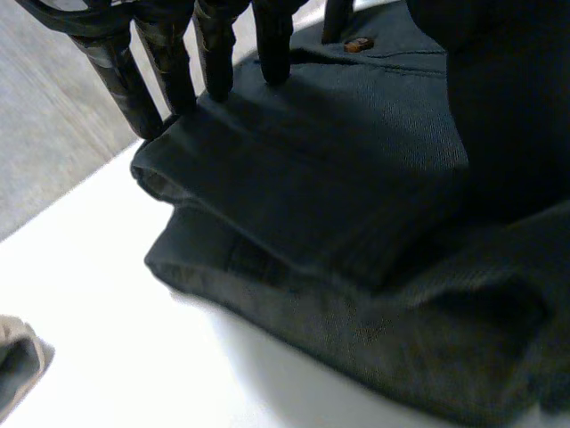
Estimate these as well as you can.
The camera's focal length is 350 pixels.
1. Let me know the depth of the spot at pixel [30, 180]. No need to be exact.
The depth is 53 cm.
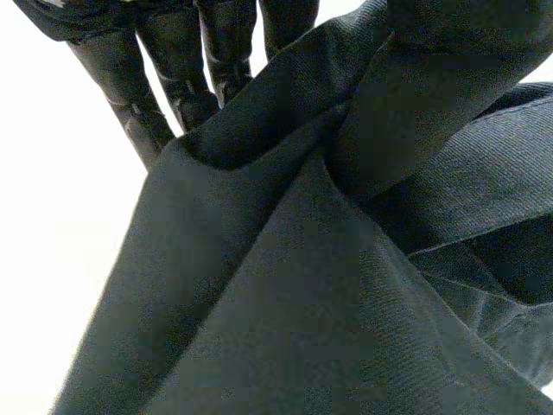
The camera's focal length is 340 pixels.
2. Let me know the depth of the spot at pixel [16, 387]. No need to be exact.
The depth is 47 cm.
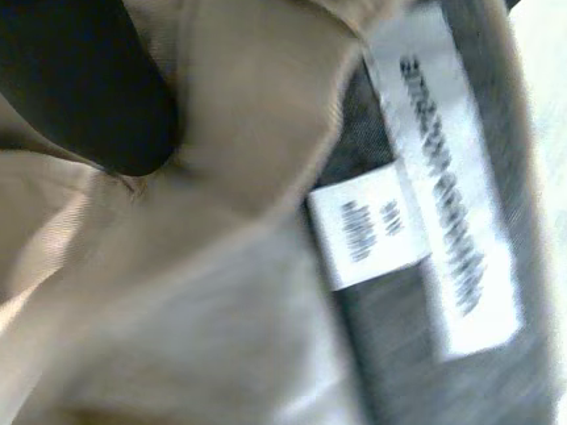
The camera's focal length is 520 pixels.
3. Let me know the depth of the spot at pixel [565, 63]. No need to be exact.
The depth is 55 cm.
